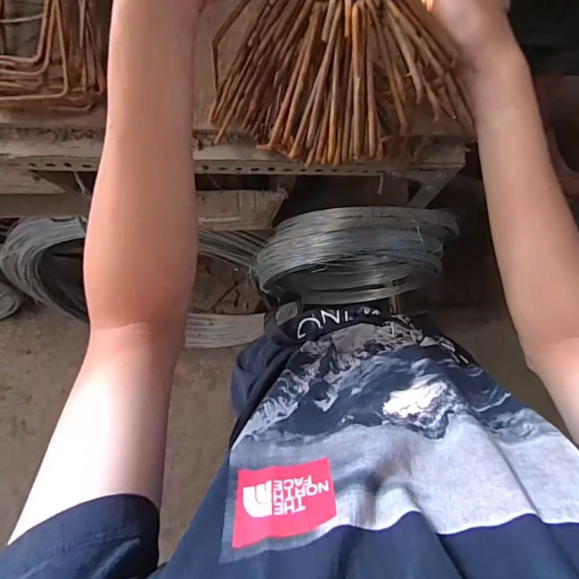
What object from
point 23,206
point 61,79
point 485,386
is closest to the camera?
point 485,386

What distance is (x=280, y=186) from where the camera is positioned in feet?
2.183

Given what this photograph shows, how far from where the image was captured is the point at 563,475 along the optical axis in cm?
23.4

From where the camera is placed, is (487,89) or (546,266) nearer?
(487,89)

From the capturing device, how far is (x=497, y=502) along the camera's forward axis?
0.218m

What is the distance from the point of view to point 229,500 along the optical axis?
0.242 meters

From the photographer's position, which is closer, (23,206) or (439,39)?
(439,39)

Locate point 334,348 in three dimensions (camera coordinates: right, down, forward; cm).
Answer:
(4.6, 5.2, 39.8)

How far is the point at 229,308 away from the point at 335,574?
1323mm

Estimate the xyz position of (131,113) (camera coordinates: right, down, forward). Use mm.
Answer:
(-95, -112, 282)

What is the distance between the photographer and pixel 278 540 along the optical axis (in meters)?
0.213

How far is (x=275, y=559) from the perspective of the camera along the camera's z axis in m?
0.204

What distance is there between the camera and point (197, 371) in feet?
4.868

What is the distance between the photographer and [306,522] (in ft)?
0.718

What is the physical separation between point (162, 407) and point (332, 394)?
12.1 cm

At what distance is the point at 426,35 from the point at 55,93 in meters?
0.371

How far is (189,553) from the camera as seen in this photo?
21.5 cm

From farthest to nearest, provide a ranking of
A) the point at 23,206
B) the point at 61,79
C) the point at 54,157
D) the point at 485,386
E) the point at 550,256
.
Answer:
the point at 23,206 > the point at 54,157 > the point at 61,79 > the point at 485,386 > the point at 550,256

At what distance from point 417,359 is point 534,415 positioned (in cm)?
10.8

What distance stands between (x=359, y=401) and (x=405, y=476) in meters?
0.077

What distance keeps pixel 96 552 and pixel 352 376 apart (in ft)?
0.662

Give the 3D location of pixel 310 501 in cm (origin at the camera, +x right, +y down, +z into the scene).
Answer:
(1.4, 10.6, 23.1)

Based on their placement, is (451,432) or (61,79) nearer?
(451,432)
